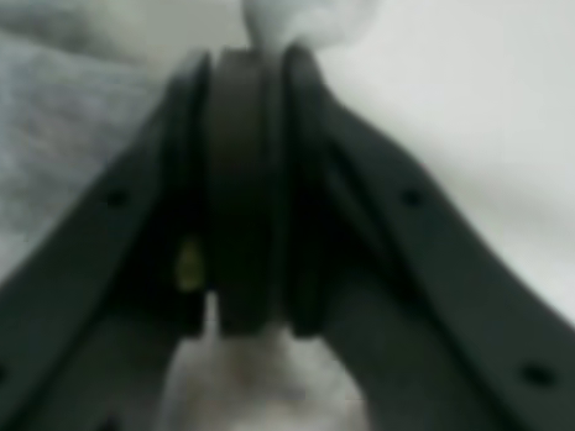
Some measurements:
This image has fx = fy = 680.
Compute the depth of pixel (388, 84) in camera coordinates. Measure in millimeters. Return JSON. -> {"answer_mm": 177}
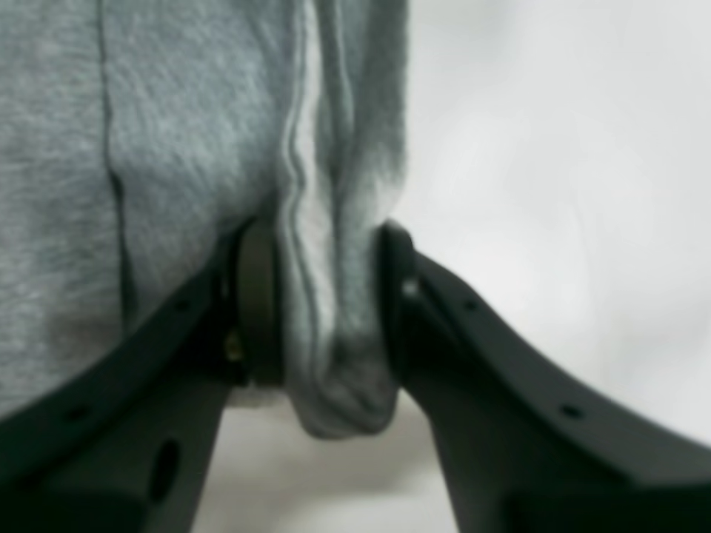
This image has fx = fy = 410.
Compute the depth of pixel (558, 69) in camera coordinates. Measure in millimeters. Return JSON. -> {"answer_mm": 137}
